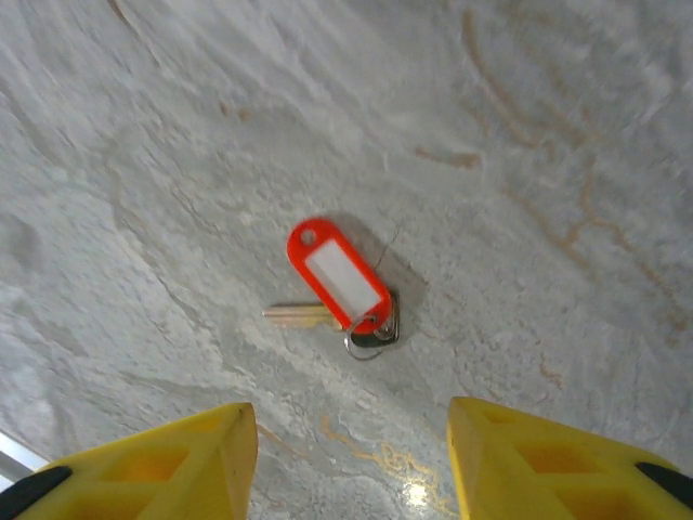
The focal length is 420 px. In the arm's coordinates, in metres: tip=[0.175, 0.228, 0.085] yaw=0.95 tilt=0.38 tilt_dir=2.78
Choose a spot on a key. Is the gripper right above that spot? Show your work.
Key: at (298, 314)
Going straight down, the gripper lands at: (369, 338)
Offset right in the picture ≈ -0.027 m
Offset up in the picture ≈ 0.009 m
Picture right, in the arm's axes = (cos(yaw), sin(yaw)) = (cos(0.95), sin(0.95)) = (0.582, 0.813)
Picture up, in the arm's axes = (-sin(yaw), cos(yaw)) = (-0.813, 0.582)
Move = offset right · picture right + offset up · picture up = -0.027 · (0.582, 0.813) + 0.009 · (-0.813, 0.582) = (-0.023, -0.017) m
Target = tip + move = (0.175, 0.228) + (-0.023, -0.017) = (0.152, 0.211) m
Length of the move = √((-0.023)² + (-0.017)²) = 0.029 m
Lined up (within 0.02 m)? 0.029 ≥ 0.02, so no
